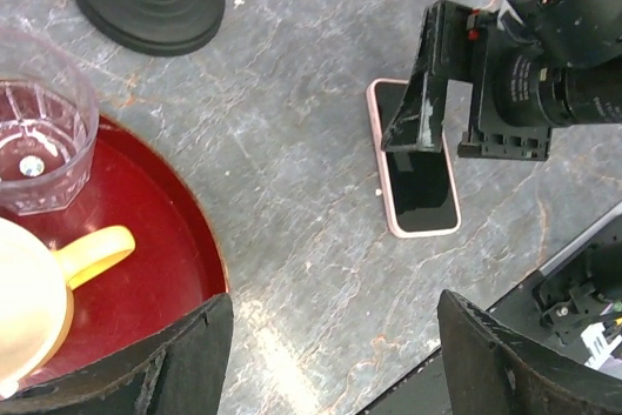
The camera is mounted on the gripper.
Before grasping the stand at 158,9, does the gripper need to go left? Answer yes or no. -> yes
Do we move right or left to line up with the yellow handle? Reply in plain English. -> Left, judging by the image.
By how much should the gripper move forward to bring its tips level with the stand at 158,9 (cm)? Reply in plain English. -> Roughly 27.9 centimeters.
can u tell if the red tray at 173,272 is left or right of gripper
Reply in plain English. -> Left, I think.
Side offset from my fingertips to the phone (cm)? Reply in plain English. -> That's 7.5 centimeters to the right.
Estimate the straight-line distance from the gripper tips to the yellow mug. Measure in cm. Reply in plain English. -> 15.8 centimeters in a straight line.
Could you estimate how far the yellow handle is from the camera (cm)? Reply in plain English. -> 22.6 centimeters.
